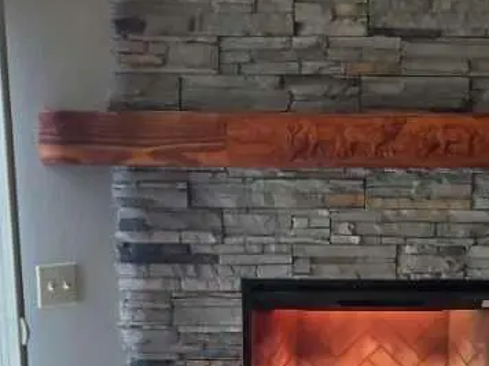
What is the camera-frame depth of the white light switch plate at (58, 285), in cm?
260.4
